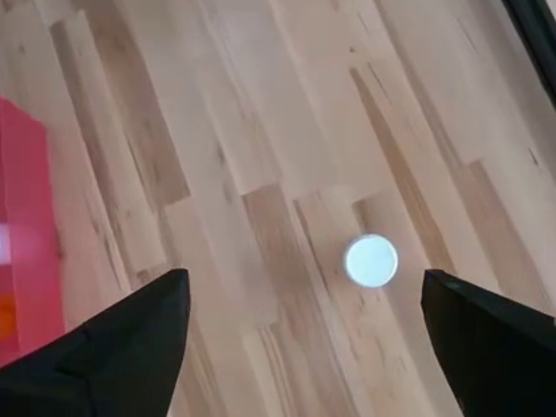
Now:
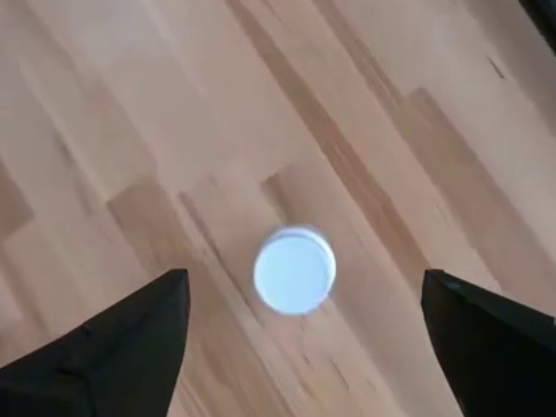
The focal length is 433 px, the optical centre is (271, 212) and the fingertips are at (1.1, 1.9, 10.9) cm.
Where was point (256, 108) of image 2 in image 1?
[359, 152]
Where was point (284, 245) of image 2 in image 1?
[363, 248]
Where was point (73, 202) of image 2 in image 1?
[219, 191]
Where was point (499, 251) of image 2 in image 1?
[514, 285]
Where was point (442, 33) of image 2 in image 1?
[499, 127]
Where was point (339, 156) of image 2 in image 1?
[410, 196]
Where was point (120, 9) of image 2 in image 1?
[278, 68]
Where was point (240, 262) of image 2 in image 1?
[327, 255]
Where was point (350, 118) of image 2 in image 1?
[423, 172]
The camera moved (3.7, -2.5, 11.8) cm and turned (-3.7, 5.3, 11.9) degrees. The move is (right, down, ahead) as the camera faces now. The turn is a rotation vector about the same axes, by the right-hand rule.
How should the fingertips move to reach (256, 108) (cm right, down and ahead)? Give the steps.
Match in image 1: (359, 152)
Lens distortion: small
Corrected for the turn = (359, 152) rotated by (3.7, -5.3, -11.9) degrees = (302, 112)
Disparity in x = 302 - 256 = 46 px
Pixels from centre = 302 - 271 = 31 px
Depth = (focal length * move right - pixels from centre * move ahead) / disparity = (433 * 3.7 - 31 * 11.8) / 46 = (1602.1 - 365.8) / 46 = 1236.3 / 46 = 26.9 cm
Right of the camera = (x - centre x) * depth / focal length = (256 - 271) * 26.9 / 433 = -0.9 cm
Down from the camera = (y - centre y) * depth / focal length = (108 - 212) * 26.9 / 433 = -6.5 cm
Offset = (right, down, depth) - fingertips = (-0.9, -6.5, 26.9) - (1.1, 1.9, 10.9) = (-2.0, -8.4, 16.0) cm
Would closing now pinch that exact spot? no
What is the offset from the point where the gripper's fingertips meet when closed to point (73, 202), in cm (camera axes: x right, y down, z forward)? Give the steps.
Match in image 1: (219, 191)
Lens distortion: small
Corrected for the turn = (219, 191) rotated by (3.7, -5.3, -11.9) degrees = (172, 178)
Disparity in x = 172 - 73 = 99 px
Pixels from centre = 172 - 271 = -99 px
Depth = (focal length * move right - pixels from centre * move ahead) / disparity = (433 * 3.7 - (-99) * 11.8) / 99 = (1602.1 - (-1168.2)) / 99 = 2770.3 / 99 = 28.0 cm
Right of the camera = (x - centre x) * depth / focal length = (73 - 271) * 28.0 / 433 = -12.8 cm
Down from the camera = (y - centre y) * depth / focal length = (202 - 212) * 28.0 / 433 = -0.6 cm
Offset = (right, down, depth) - fingertips = (-12.8, -0.6, 28.0) - (1.1, 1.9, 10.9) = (-13.9, -2.5, 17.1) cm
Would closing now pinch that exact spot? no
